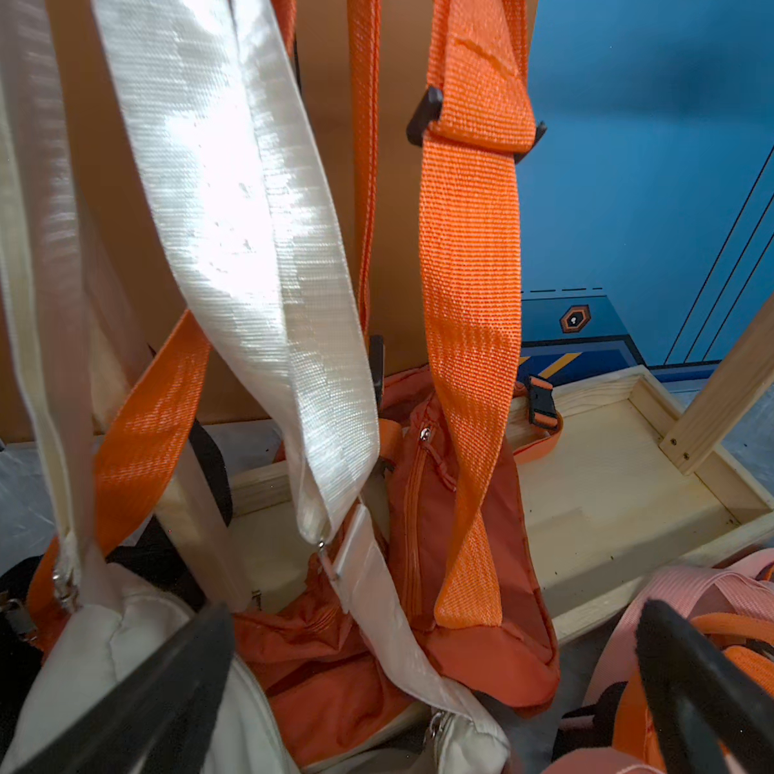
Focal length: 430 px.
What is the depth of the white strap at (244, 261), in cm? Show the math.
True size ≈ 4.9 cm
Opposite edges: (175, 281), (340, 234)
Size in the image = √((340 − 175)² + (281 − 234)²) = 172 px
Depth = focal length × true size / size in the image = 430 × 4.9 / 172 = 12.2 cm
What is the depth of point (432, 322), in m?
0.163
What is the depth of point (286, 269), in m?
0.129
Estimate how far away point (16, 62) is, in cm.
9.9
